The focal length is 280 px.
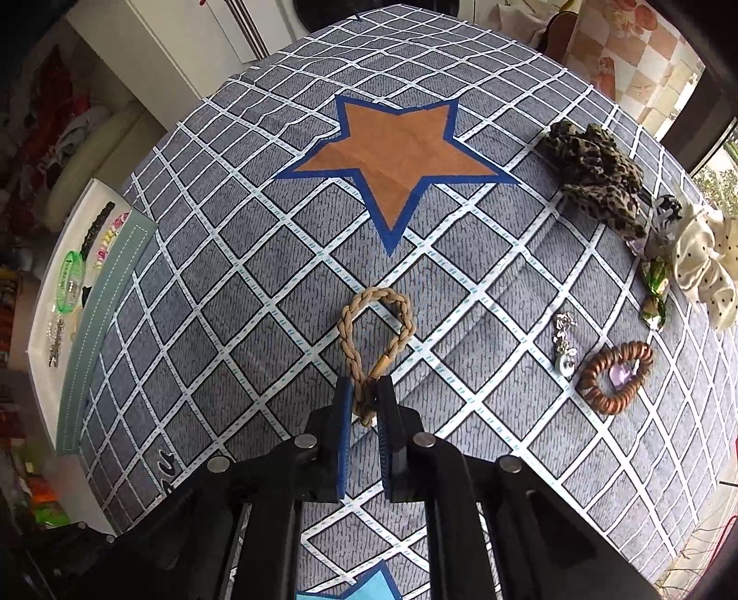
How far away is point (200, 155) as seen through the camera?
21.9cm

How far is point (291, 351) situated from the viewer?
15.7 cm

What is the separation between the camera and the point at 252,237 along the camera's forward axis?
0.179m

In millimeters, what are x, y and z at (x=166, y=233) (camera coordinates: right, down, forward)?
(-169, -71, 198)

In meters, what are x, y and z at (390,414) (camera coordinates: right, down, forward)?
(0.009, 0.032, 0.088)

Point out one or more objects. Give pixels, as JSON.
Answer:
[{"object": "tan braided rope bracelet", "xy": [376, 323]}]

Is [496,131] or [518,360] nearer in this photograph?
[518,360]

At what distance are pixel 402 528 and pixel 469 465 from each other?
10.0 centimetres

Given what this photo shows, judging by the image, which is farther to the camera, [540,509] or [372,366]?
[372,366]

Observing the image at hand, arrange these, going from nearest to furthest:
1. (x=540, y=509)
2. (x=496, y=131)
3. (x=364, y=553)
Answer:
(x=540, y=509), (x=364, y=553), (x=496, y=131)

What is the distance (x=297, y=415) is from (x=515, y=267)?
0.150 m

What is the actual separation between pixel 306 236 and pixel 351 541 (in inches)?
7.45

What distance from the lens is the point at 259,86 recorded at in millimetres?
225

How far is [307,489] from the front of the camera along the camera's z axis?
0.063 meters

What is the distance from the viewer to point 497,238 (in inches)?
6.00

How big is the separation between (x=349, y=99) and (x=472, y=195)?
0.473 ft

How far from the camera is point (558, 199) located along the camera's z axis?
150 mm

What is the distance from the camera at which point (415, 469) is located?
0.069 meters
